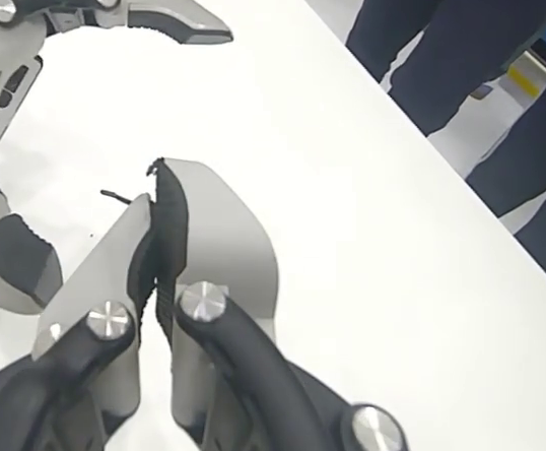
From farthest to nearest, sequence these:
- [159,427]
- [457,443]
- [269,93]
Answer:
1. [269,93]
2. [457,443]
3. [159,427]

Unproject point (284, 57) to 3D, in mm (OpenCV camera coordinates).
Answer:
(9, -178, 472)

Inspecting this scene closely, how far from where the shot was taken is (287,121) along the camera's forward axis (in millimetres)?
425

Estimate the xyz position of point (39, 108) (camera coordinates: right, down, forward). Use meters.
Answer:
(-0.186, -0.093, 0.325)

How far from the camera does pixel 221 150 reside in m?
0.376

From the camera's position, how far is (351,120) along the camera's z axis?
0.461 meters

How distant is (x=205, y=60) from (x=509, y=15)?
0.640 m

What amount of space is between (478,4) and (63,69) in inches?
29.56

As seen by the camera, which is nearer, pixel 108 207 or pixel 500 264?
pixel 108 207

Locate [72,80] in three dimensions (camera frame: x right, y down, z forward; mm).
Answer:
(-170, -123, 349)

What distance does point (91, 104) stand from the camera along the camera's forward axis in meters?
0.346

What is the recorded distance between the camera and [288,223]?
1.208 feet

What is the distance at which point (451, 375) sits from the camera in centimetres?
36.0

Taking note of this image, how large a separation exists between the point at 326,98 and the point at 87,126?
0.240 meters

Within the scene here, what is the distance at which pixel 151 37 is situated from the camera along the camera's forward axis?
1.341 ft

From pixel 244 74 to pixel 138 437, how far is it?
1.063 feet

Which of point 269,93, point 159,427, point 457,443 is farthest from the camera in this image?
point 269,93

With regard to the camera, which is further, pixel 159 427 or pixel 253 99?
pixel 253 99

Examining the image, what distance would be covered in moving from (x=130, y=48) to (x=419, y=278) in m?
0.320

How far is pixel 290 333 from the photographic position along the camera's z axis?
32.5 centimetres

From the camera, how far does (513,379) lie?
37.9 centimetres

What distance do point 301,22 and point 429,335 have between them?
1.169 ft

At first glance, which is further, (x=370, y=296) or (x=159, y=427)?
(x=370, y=296)
